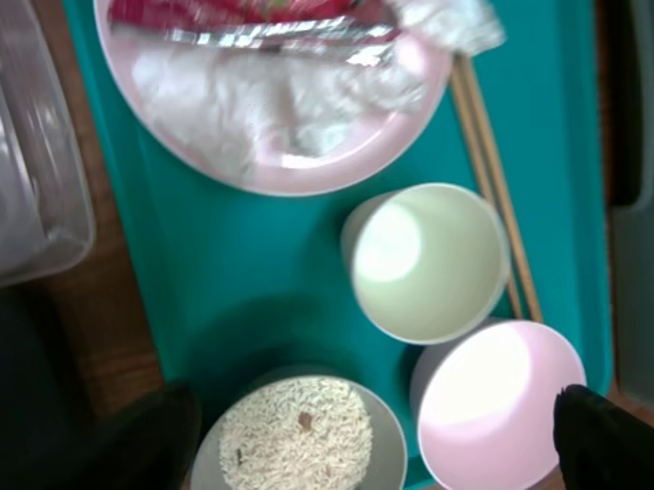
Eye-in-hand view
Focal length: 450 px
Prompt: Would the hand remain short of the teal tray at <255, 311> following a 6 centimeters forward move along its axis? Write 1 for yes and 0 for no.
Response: 1

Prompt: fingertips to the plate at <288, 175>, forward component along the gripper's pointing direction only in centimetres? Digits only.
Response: 17.8

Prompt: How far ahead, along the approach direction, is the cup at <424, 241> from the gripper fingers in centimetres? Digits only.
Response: 18.3

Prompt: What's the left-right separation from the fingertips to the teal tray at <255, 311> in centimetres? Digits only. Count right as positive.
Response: -7.6

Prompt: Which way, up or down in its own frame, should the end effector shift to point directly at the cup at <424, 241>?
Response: down

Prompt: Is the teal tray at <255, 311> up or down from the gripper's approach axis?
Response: down

